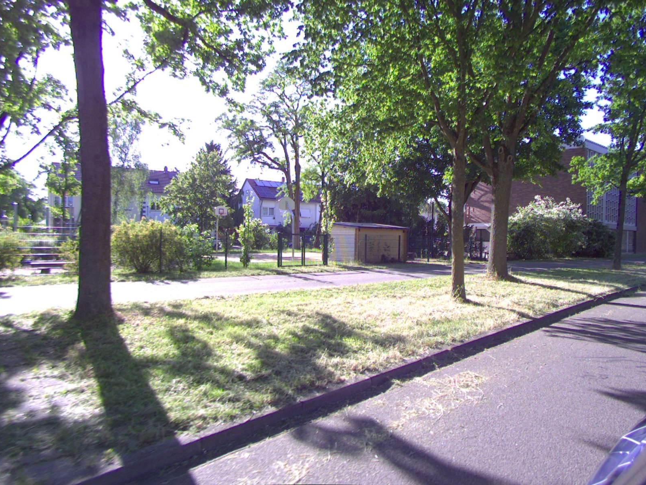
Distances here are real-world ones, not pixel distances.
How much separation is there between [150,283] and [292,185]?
2833cm

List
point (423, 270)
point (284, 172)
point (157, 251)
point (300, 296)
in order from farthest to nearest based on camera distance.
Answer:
point (284, 172)
point (423, 270)
point (157, 251)
point (300, 296)

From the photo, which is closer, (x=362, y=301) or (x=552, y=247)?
(x=362, y=301)

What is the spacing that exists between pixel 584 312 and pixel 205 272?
1109cm

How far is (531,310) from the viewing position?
27.4 feet

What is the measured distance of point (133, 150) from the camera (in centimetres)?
3442

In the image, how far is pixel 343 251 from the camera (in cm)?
2175

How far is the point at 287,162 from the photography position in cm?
3837

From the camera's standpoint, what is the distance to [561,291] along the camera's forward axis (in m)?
11.1

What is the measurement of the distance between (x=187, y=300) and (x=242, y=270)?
21.6 feet

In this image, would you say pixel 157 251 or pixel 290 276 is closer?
pixel 290 276

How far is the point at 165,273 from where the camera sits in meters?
13.7

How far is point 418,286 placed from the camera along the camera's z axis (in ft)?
37.8

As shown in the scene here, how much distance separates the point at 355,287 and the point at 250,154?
2796cm

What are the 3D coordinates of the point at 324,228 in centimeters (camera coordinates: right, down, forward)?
(4, -67, 1995)

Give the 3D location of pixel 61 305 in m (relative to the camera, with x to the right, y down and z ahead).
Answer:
(-4.90, 1.14, 7.40)

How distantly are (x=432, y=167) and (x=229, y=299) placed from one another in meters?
18.2

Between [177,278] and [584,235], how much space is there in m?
31.6

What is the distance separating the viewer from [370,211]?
115 ft

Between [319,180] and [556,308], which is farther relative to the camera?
[319,180]

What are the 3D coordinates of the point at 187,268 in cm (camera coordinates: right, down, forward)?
(-556, 104, 1638)

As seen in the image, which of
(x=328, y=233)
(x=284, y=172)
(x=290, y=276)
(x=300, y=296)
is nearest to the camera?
(x=300, y=296)

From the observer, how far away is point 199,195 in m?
35.7
